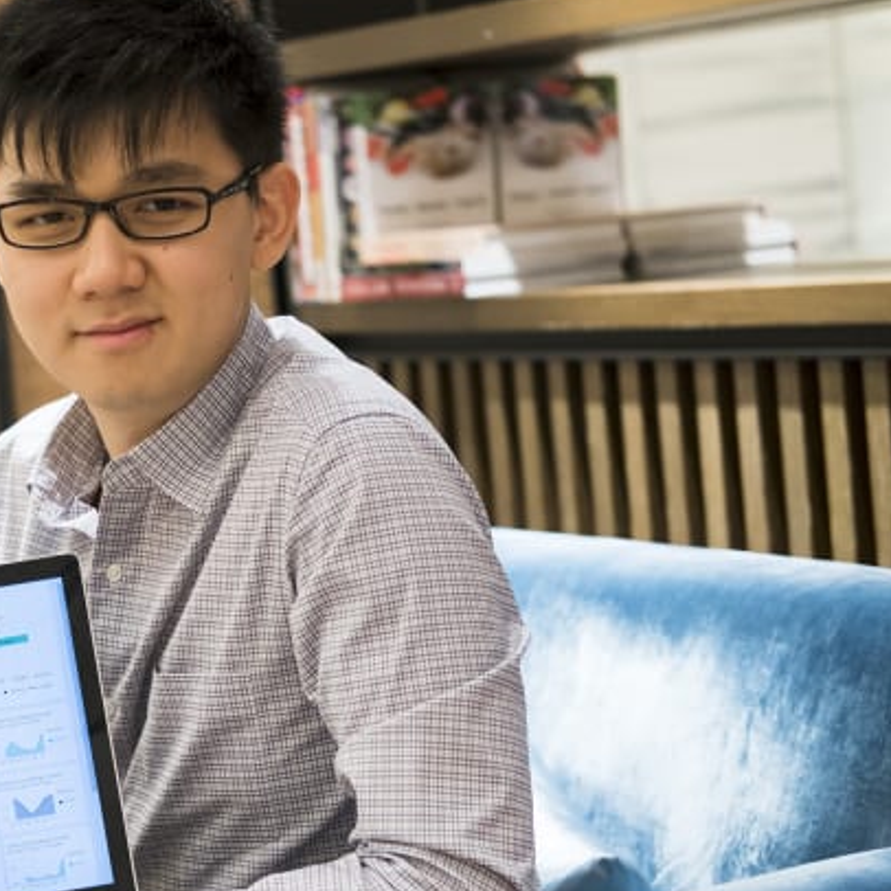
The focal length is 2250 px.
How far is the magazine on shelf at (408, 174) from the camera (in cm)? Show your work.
Endpoints: (417, 86), (417, 261)
Real size ≈ 22.8 cm
Size in pixels = 261 - 86 = 175 px
Depth = focal length × real size / size in pixels = 2250 × 22.8 / 175 = 293.1 cm
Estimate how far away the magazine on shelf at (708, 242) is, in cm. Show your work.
Endpoints: (623, 246), (795, 233)
Real size ≈ 20.6 cm
Size in pixels = √((795 - 623)² + (246 - 233)²) = 172 px
Depth = focal length × real size / size in pixels = 2250 × 20.6 / 172 = 269.5 cm
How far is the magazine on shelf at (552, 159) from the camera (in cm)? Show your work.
Endpoints: (560, 75), (560, 222)
Real size ≈ 19.2 cm
Size in pixels = 222 - 75 = 147 px
Depth = focal length × real size / size in pixels = 2250 × 19.2 / 147 = 293.9 cm
